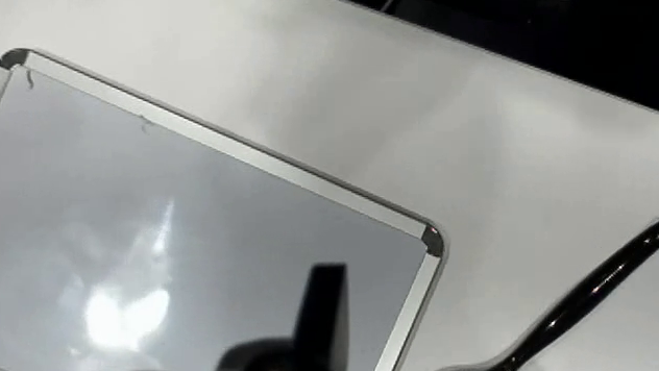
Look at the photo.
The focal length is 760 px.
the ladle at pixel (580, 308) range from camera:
54.1 centimeters.
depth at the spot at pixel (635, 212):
54.2 centimeters.
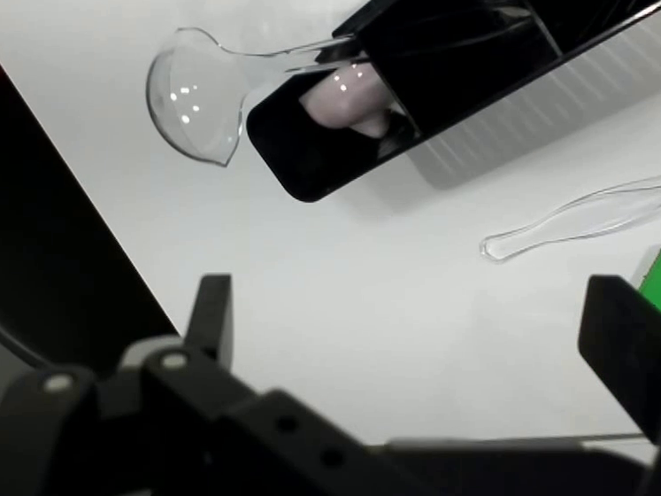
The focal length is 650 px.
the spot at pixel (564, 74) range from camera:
36.7 centimeters.
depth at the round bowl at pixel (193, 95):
26.4 centimeters.
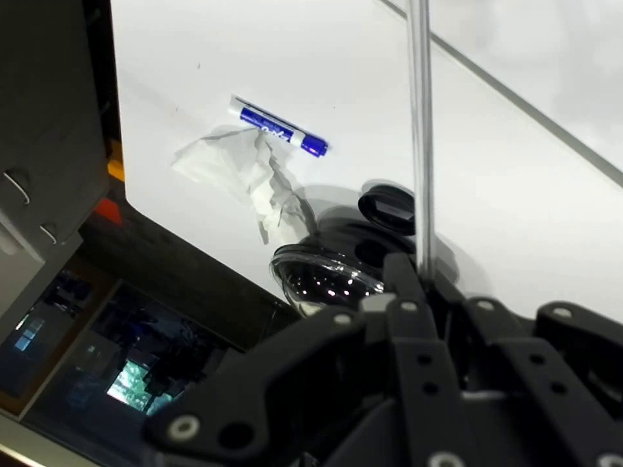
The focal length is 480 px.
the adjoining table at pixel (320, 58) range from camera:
42.5 centimeters.
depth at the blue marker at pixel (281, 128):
53.3 centimeters.
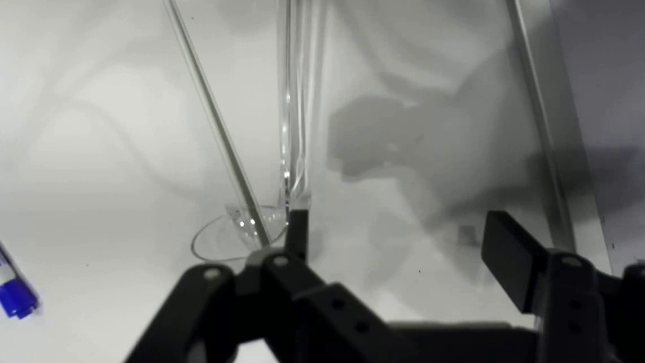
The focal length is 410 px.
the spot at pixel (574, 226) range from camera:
19.3 centimeters.
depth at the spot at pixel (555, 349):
7.7 centimeters.
